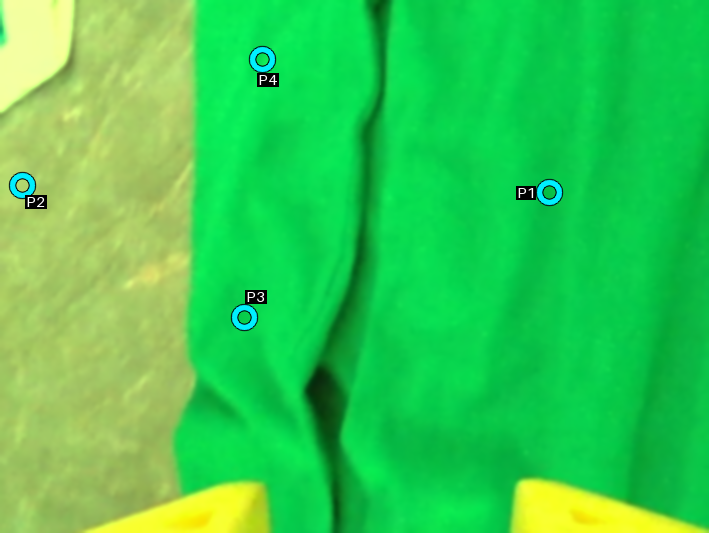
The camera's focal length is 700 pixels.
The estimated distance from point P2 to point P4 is 9.6 inches.
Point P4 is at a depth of 10.9 inches.
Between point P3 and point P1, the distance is 5.3 inches.
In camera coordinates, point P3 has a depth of 10.8 inches.
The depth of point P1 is 7.5 inches.
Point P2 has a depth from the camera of 17.6 inches.
